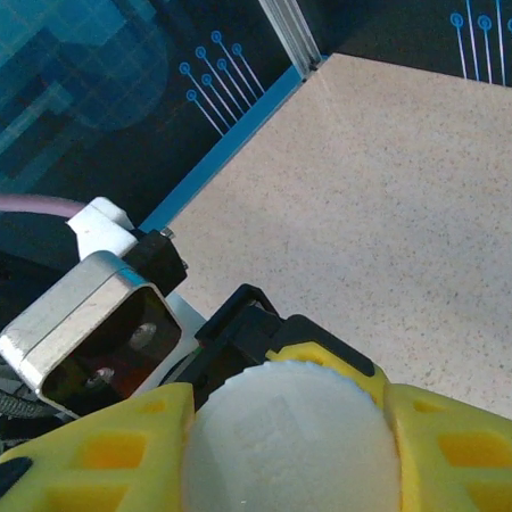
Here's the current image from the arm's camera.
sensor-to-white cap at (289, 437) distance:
76 millimetres
